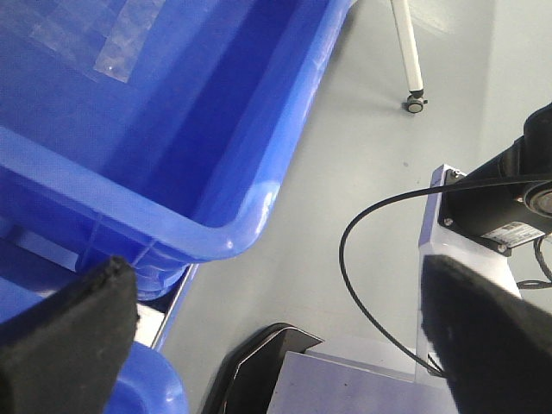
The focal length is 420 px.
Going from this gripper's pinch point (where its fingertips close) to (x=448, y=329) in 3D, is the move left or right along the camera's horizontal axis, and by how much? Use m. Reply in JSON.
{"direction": "right", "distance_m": 0.041}

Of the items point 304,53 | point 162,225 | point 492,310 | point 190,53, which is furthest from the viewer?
point 190,53

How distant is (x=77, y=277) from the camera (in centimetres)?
28.8

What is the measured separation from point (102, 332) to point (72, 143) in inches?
10.19

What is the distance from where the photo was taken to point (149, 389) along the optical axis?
15.6 cm

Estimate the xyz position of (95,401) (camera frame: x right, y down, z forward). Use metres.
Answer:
(-0.039, 0.046, 0.093)

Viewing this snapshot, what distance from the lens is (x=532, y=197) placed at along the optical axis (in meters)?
0.344

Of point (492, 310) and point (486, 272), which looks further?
point (486, 272)

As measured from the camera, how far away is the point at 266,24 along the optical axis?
46.4 centimetres

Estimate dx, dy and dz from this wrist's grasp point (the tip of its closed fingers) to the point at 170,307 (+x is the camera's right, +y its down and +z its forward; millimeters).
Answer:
(-76, 52, 192)

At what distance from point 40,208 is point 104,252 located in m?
0.042

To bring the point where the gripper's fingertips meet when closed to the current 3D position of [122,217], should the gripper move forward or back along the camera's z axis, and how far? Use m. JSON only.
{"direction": "forward", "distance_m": 0.055}

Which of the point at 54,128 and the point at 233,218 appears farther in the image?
the point at 54,128

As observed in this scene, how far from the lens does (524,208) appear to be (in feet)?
1.207

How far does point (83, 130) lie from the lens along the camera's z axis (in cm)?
32.7

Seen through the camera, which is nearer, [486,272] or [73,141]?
[73,141]

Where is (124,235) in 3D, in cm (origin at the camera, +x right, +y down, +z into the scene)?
(-7.1, 2.2, 19.9)

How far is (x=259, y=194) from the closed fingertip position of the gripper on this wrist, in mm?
95

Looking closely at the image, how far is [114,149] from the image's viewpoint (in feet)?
1.098

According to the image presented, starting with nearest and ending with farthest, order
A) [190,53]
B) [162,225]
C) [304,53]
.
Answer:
[162,225]
[304,53]
[190,53]

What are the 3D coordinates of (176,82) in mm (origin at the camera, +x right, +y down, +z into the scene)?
(-91, -98, 388)

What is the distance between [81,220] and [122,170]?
13.5 cm

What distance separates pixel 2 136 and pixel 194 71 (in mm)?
260

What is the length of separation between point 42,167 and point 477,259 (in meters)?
0.399

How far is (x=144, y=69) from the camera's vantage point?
1.230ft

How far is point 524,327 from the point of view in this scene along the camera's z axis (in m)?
0.076

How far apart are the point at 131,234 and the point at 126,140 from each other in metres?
0.175
